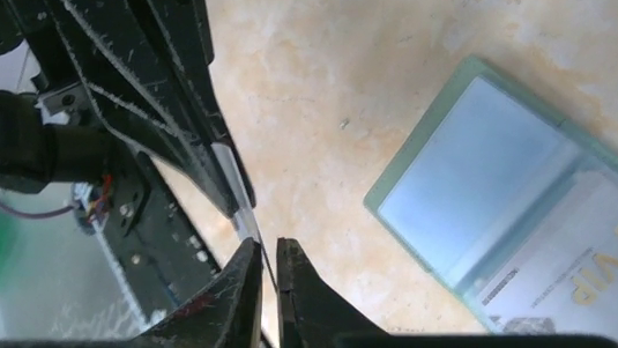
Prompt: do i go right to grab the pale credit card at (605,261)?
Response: yes

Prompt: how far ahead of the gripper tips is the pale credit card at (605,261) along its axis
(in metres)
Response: 0.028 m

